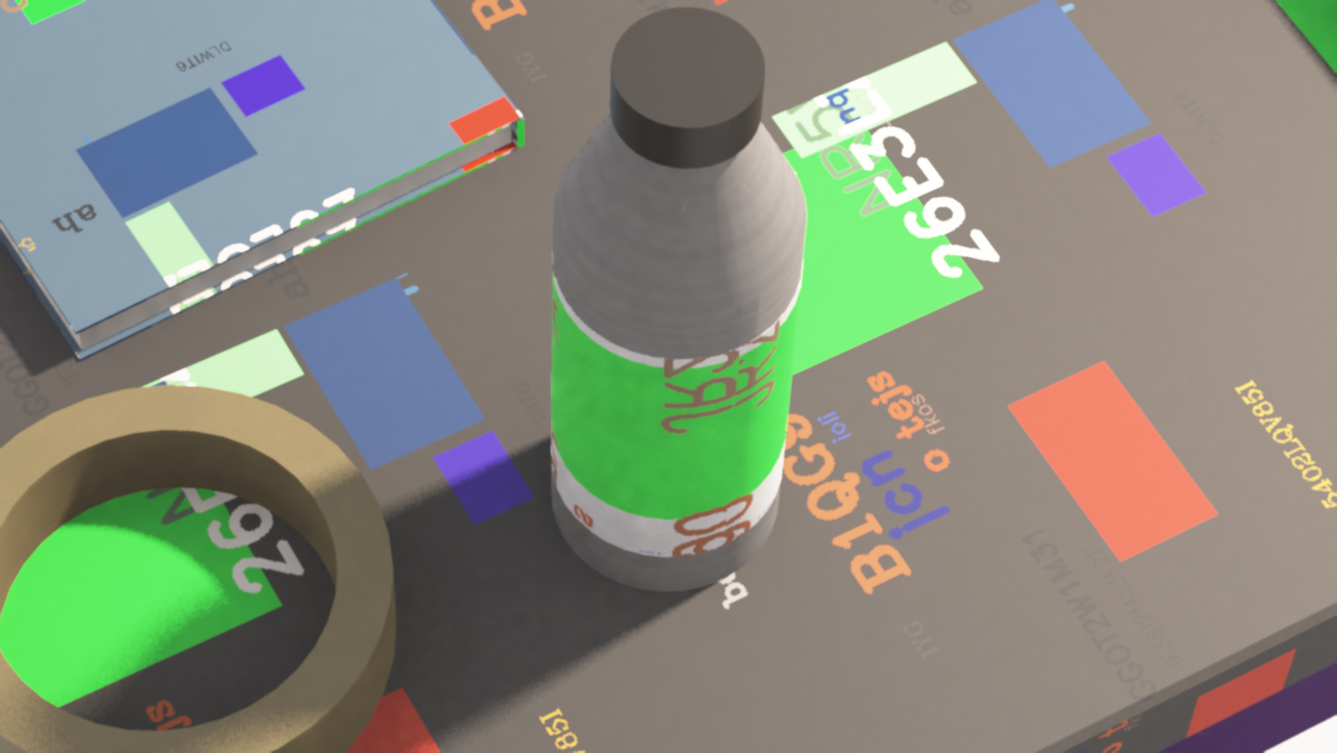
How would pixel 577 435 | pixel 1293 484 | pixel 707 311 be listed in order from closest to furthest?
pixel 707 311, pixel 577 435, pixel 1293 484

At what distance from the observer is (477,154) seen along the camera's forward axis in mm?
906

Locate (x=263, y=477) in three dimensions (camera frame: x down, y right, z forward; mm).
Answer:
(23, -91, 840)

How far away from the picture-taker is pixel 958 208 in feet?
2.968

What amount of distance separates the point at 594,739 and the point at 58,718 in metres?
0.116

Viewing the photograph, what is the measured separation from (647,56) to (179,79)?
0.209m

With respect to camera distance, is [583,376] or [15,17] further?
[15,17]

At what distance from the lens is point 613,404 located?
30.93 inches

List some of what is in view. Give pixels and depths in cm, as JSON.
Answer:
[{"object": "bottle", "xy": [674, 311], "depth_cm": 75.2}]

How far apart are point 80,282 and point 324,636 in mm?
119

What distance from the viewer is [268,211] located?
2.898ft

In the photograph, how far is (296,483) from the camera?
830 millimetres

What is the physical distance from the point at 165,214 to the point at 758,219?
0.191 m

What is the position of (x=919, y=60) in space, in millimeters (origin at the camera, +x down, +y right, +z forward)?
(-78, 62, 930)

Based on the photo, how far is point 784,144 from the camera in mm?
914

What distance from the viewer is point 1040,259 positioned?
897mm

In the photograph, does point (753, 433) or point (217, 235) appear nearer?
point (753, 433)

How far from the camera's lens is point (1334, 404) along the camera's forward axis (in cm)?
87.6
